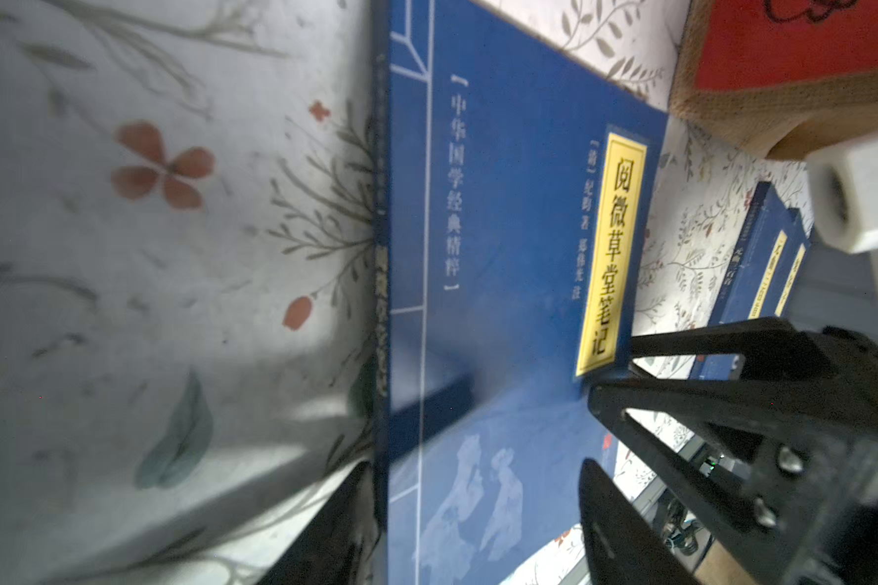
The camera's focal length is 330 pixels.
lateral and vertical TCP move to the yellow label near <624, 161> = right 58 millimeters and up 71 millimeters
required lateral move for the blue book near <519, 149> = right
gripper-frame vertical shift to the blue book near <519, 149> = up 78 millimeters
